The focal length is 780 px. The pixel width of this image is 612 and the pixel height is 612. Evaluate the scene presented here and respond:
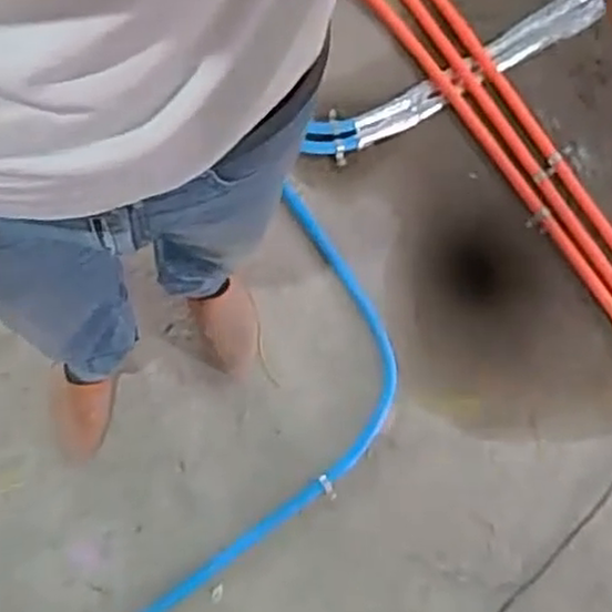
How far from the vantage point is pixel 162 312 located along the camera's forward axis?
4.179 ft

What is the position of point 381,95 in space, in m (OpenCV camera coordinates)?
(0.130, -0.370, 1.382)

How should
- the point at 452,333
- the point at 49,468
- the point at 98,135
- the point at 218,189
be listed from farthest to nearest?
the point at 452,333 → the point at 49,468 → the point at 218,189 → the point at 98,135

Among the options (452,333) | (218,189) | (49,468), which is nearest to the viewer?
(218,189)

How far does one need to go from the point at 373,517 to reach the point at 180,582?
0.32 meters

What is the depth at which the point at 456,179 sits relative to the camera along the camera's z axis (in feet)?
4.52

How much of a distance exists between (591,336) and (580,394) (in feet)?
0.33

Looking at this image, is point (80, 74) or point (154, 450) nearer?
point (80, 74)

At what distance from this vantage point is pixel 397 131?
1.38 meters

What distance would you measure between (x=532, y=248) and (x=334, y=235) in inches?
13.56

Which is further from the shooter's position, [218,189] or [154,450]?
[154,450]

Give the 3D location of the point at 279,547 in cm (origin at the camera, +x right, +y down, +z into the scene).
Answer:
(-4.5, 38.3, 125.1)

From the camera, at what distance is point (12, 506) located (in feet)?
3.93

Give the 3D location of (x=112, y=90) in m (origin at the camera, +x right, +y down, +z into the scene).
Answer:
(-0.078, -0.087, 0.309)

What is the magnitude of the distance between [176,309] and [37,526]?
397mm

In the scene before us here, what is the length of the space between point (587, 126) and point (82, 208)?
45.21 inches

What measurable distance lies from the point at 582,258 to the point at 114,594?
93.8 cm

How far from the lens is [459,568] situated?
4.072 feet

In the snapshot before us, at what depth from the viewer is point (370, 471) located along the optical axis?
1.29 m

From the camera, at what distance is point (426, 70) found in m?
1.38

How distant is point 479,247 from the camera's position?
1.37 meters

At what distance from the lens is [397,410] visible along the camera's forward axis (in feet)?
4.23

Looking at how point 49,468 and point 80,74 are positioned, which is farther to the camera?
point 49,468
